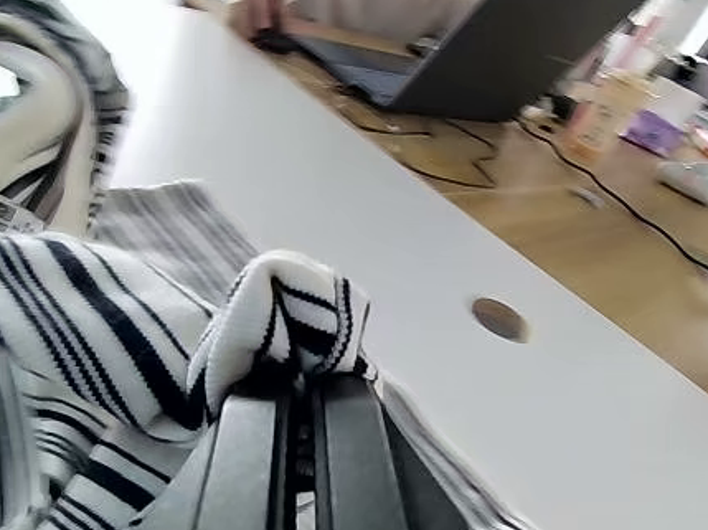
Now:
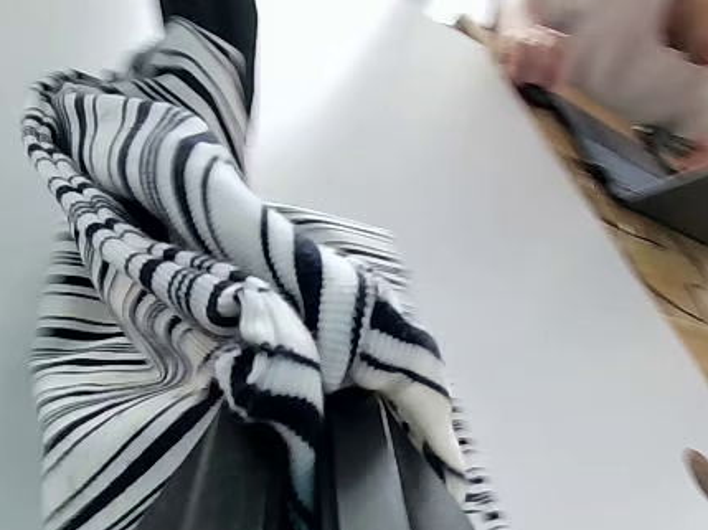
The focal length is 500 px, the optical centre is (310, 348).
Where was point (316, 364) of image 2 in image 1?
moved
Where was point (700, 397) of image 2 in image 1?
[489, 250]
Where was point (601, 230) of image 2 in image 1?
[367, 139]
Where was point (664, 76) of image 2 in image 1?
out of view
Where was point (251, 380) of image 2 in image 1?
moved
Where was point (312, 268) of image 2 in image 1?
moved
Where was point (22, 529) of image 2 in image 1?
out of view
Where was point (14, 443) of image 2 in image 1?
out of view
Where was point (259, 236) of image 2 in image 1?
moved
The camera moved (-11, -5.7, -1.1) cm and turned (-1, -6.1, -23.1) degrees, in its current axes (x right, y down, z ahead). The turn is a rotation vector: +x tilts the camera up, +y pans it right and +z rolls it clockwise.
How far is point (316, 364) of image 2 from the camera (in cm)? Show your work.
Same point in image 1: it moved, so can't triangulate
Estimated depth: about 7.0 cm
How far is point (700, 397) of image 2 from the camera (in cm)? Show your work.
Same point in image 1: (489, 250)
Lens distortion: small
Corrected for the turn = (489, 250) rotated by (1, 6.1, 23.1) degrees = (579, 329)
Disparity in x = 579 - 700 = -121 px
Pixels from centre = 579 - 310 = 269 px
Depth = (focal length * move right - pixels from centre * move ahead) / disparity = (500 * (-11) - 269 * (-1.1)) / (-121) = (-5500 - (-295.9)) / (-121) = -5204.1 / (-121) = 43.0 cm
